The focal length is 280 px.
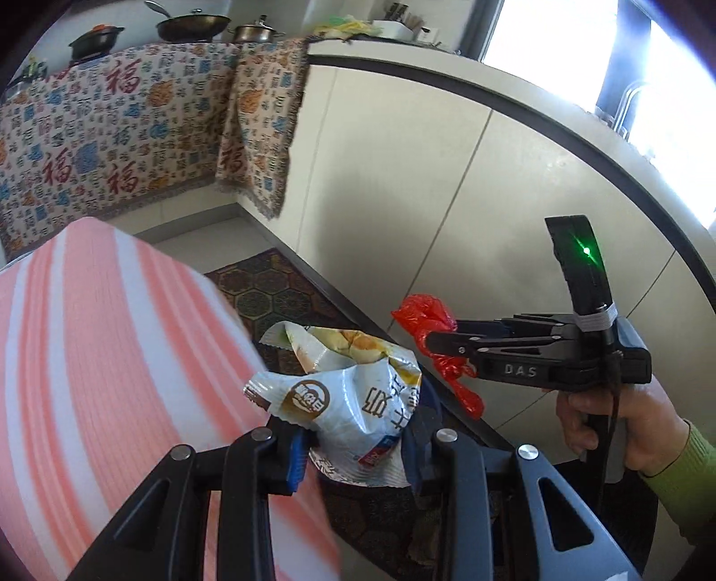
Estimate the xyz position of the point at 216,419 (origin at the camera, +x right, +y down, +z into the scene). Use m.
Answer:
(-0.099, 0.080, 0.167)

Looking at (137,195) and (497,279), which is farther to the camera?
(137,195)

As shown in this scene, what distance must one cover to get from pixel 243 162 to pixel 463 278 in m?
0.84

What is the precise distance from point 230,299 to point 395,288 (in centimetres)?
52.8

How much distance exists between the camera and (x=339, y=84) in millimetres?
508

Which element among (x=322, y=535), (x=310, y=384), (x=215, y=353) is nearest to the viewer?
(x=310, y=384)

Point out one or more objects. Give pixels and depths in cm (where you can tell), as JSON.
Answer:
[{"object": "crumpled white snack wrapper", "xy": [349, 393], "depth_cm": 8.8}, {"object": "red bag", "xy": [425, 322], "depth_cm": 22.4}, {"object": "striped table", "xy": [102, 348]}, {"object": "green sleeve", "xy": [679, 486]}, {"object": "patterned cloth", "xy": [112, 129]}]

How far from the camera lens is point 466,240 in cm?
49.9

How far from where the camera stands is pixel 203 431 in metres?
0.16

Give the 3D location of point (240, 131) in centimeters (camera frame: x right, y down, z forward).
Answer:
(-39.7, -61.7, 74.4)

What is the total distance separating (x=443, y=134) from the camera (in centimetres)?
42.8

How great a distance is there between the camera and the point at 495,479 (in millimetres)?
62

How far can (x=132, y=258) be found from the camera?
0.24m

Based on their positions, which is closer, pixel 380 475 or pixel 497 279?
pixel 380 475

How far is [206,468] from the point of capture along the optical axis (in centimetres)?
6.1

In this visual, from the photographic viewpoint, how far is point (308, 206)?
0.77 m

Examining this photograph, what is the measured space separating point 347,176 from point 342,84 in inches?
9.92

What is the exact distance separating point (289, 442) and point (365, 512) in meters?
0.62
